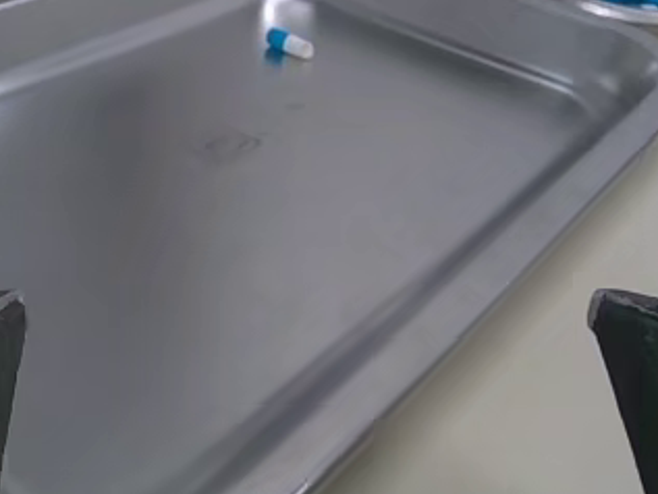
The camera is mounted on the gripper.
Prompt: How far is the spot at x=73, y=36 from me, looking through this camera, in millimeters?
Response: Its depth is about 308mm.

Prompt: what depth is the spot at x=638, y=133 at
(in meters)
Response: It's roughly 0.254m from the lens.

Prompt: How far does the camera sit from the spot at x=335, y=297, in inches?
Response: 8.3in, roughly.

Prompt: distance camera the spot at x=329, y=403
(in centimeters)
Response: The camera is 15.3cm from the spot at x=329, y=403.

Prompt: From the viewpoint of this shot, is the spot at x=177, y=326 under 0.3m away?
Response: yes

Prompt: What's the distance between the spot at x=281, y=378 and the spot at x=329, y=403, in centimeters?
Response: Just about 3.3cm.

